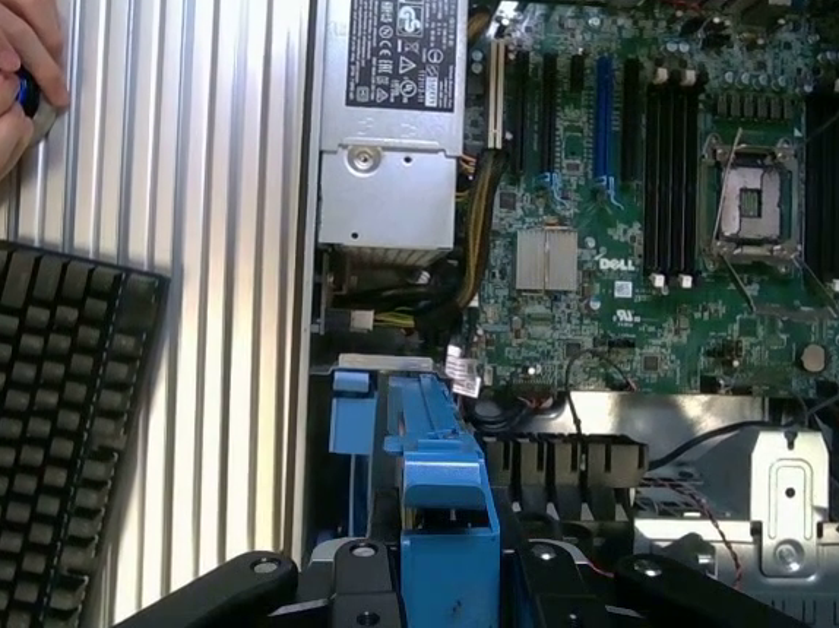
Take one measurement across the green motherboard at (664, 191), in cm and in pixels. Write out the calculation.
True size ≈ 28.6 cm
Edge pixels: (664, 5), (664, 393)
Size in the image = 393 - 5 = 388 px
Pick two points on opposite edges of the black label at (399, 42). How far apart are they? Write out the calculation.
True size ≈ 4.9 cm
Edge pixels: (350, 40), (457, 45)
Size in the image = sqrt((457 - 350)^2 + (45 - 40)^2) = 107 px
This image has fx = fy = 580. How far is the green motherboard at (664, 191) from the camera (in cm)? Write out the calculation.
Depth = focal length * true size / size in the image = 580 * 28.6 / 388 = 42.8 cm
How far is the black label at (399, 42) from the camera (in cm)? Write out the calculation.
Depth = focal length * true size / size in the image = 580 * 4.9 / 107 = 26.6 cm
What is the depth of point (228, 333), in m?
0.424
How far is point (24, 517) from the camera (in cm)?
37.4
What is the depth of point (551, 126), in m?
0.408
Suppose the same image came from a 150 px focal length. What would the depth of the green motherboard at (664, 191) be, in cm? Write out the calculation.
Depth = focal length * true size / size in the image = 150 * 28.6 / 388 = 11.1 cm
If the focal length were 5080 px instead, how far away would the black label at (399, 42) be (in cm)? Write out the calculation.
Depth = focal length * true size / size in the image = 5080 * 4.9 / 107 = 232.6 cm
